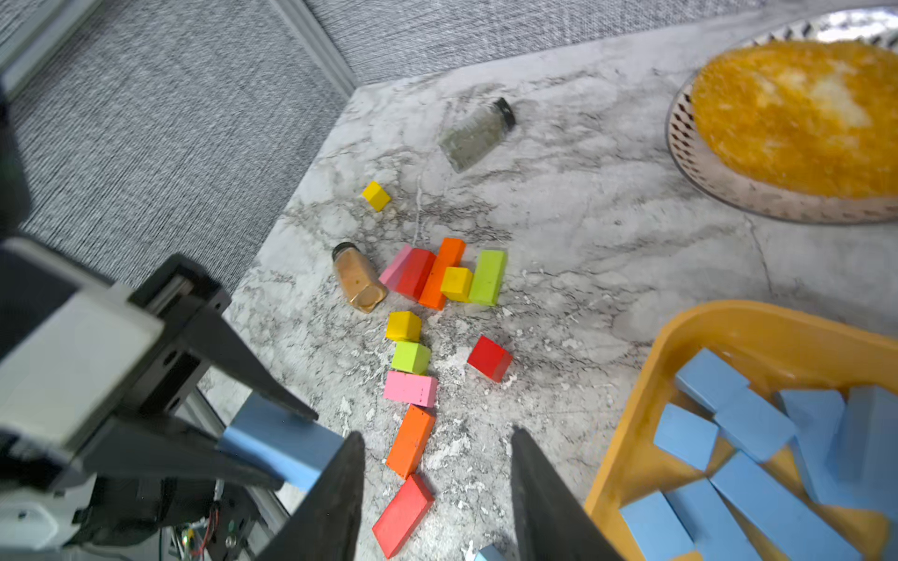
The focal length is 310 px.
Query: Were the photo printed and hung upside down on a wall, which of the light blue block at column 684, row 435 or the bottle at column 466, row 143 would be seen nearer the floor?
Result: The bottle
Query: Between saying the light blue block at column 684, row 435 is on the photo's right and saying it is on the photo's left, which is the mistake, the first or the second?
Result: The second
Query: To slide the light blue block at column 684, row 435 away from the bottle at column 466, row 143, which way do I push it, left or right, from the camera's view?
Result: Right
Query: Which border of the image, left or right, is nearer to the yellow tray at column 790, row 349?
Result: Right
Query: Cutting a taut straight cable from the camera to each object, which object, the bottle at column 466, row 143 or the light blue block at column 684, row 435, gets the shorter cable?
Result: The light blue block
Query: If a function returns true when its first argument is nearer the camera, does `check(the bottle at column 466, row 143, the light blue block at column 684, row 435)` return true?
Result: No
